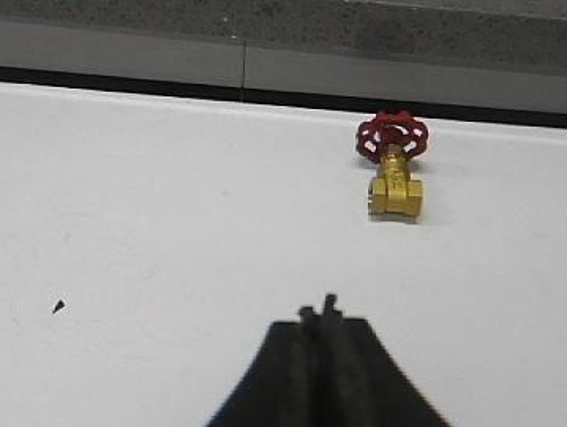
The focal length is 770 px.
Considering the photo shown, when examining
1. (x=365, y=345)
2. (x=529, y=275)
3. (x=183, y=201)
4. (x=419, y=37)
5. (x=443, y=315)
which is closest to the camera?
(x=365, y=345)

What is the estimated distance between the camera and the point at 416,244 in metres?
0.503

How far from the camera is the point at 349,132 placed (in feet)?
1.956

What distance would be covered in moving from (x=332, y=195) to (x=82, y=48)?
0.752 feet

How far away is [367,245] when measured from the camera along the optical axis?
1.637ft

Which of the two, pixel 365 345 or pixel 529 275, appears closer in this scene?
pixel 365 345

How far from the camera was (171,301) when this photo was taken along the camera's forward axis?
452 millimetres

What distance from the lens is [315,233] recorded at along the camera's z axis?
0.506 metres

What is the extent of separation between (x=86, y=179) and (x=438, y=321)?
0.255m

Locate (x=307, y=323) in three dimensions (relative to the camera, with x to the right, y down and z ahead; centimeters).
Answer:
(0.4, 1.9, 13.2)

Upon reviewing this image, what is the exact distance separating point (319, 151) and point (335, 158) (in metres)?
0.015

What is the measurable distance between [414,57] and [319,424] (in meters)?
0.508

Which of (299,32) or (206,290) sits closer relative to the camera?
(206,290)

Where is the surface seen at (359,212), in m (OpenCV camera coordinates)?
(0.052, -0.001, 0.523)

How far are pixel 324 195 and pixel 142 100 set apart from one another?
177 millimetres

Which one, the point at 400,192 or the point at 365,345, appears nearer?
the point at 365,345

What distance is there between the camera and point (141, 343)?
426mm

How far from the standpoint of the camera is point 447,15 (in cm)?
55.8

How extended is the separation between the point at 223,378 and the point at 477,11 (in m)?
0.323

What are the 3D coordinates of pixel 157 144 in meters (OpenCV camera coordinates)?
(-0.092, -0.050, 0.569)

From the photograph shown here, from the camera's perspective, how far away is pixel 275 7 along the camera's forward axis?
22.19 inches

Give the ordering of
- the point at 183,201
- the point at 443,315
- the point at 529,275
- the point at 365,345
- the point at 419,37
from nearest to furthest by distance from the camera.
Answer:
the point at 365,345 → the point at 443,315 → the point at 529,275 → the point at 183,201 → the point at 419,37

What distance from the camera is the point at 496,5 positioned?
563 mm
